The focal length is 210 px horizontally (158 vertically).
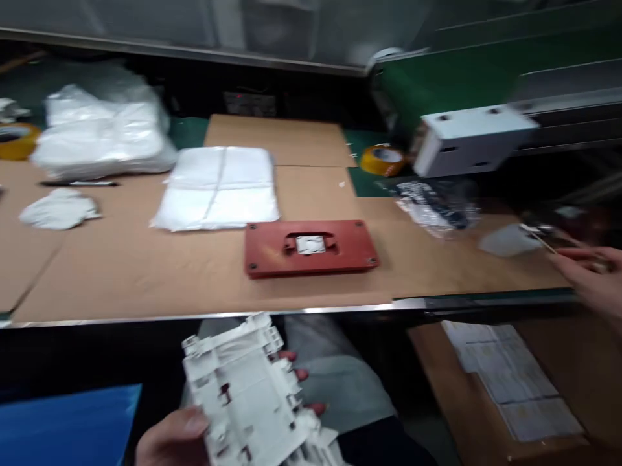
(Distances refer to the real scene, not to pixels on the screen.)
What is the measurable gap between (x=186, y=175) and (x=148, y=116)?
0.797 feet

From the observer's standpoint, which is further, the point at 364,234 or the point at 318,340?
the point at 318,340

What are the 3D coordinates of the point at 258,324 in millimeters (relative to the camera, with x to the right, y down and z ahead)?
(-57, 132, 224)

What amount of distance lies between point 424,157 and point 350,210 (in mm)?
193

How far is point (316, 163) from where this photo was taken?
547 millimetres

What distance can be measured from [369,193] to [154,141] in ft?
1.668

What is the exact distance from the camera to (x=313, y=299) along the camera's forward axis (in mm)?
343

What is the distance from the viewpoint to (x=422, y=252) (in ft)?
1.382

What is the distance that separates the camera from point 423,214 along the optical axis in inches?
18.22

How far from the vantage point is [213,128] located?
570mm

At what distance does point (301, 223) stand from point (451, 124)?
266mm

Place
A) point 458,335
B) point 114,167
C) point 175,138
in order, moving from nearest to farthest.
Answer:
point 114,167 < point 175,138 < point 458,335

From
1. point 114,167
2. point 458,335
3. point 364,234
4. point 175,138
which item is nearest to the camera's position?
point 364,234

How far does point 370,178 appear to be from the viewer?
54.3 cm

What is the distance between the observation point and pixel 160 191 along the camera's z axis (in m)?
0.411

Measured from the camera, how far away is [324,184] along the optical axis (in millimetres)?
503

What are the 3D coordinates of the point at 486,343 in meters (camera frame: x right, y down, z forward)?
(0.567, 0.473, 0.688)

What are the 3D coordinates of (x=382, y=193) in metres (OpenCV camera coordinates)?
(0.173, -0.128, 0.509)

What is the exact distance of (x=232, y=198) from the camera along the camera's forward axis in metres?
0.419

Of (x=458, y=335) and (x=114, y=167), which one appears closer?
(x=114, y=167)

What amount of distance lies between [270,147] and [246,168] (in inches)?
5.39

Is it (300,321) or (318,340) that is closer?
(318,340)

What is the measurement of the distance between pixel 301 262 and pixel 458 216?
0.368m
